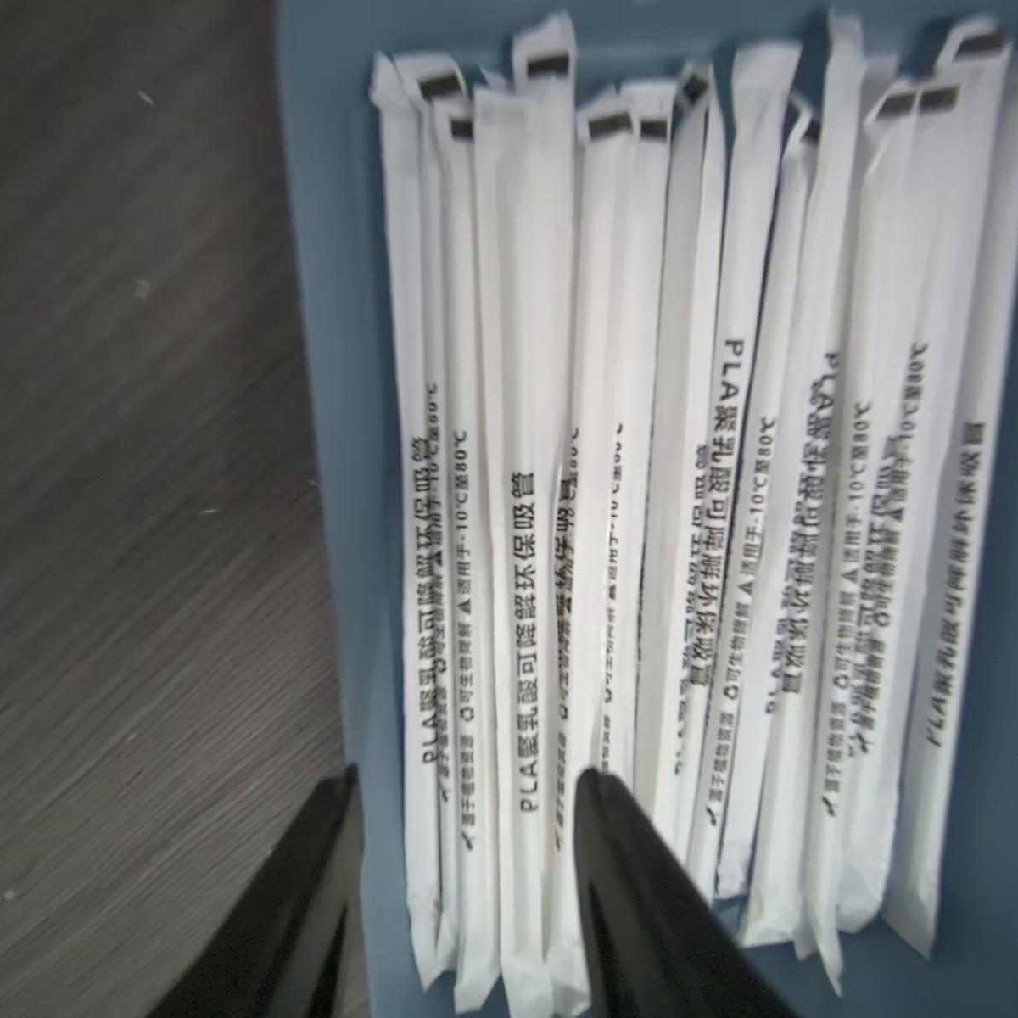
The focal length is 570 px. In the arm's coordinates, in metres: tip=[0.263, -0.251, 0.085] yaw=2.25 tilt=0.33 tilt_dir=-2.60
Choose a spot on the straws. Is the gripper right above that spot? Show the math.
Straws: pixel (687, 441)
Where the gripper would land: (444, 666)
Error right in the image: about 0.064 m
Error up in the image: about 0.055 m
Image right, in the arm's axes = (cos(yaw), sin(yaw)) = (cos(2.25), sin(2.25)) = (-0.628, 0.778)
Image up, in the arm's axes = (-sin(yaw), cos(yaw)) = (-0.778, -0.628)
Move = error right * image right + error up * image up = 0.064 * (-0.628, 0.778) + 0.055 * (-0.778, -0.628) = (-0.083, 0.015) m
New position = tip + move = (0.263, -0.251) + (-0.083, 0.015) = (0.180, -0.236) m
Distance to move = sqrt((-0.083)^2 + 0.015^2) = 0.084 m
Lined up (within 0.02 m)? 0.084 >= 0.02, so no
